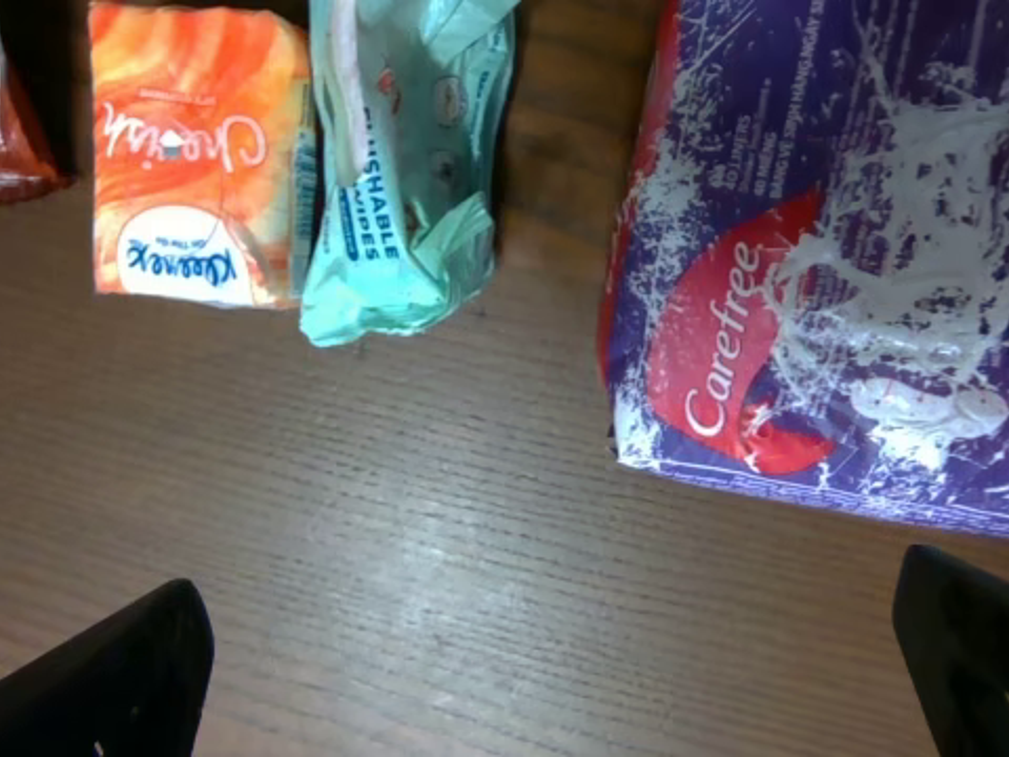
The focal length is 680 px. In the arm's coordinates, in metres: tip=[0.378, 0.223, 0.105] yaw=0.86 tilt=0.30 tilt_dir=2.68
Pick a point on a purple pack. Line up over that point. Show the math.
Purple pack: pixel (904, 329)
Going straight down, the gripper lands at: (561, 441)
Error right in the image ≈ 0.070 m
Error up in the image ≈ 0.039 m
Image right, in the arm's axes = (cos(yaw), sin(yaw)) = (cos(0.86), sin(0.86)) = (0.652, 0.758)
Image up, in the arm's axes = (-sin(yaw), cos(yaw)) = (-0.758, 0.652)
Move = error right · image right + error up · image up = 0.070 · (0.652, 0.758) + 0.039 · (-0.758, 0.652) = (0.016, 0.078) m
Goal = tip + move = (0.378, 0.223) + (0.016, 0.078) = (0.394, 0.301) m
Length of the move = √(0.016² + 0.078²) = 0.080 m
Lined up before the move (within 0.02 m)? 0.080 ≥ 0.02, so no
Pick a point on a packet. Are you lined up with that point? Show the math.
Packet: pixel (204, 104)
Going straight down, the gripper lands at: (561, 441)
Error right in the image ≈ -0.086 m
Error up in the image ≈ 0.091 m
Image right, in the arm's axes = (cos(yaw), sin(yaw)) = (cos(0.86), sin(0.86)) = (0.652, 0.758)
Image up, in the arm's axes = (-sin(yaw), cos(yaw)) = (-0.758, 0.652)
Move = error right · image right + error up · image up = -0.086 · (0.652, 0.758) + 0.091 · (-0.758, 0.652) = (-0.125, -0.006) m
Goal = tip + move = (0.378, 0.223) + (-0.125, -0.006) = (0.253, 0.217) m
Length of the move = √((-0.125)² + (-0.006)²) = 0.125 m
Lined up (within 0.02 m)? 0.125 ≥ 0.02, so no
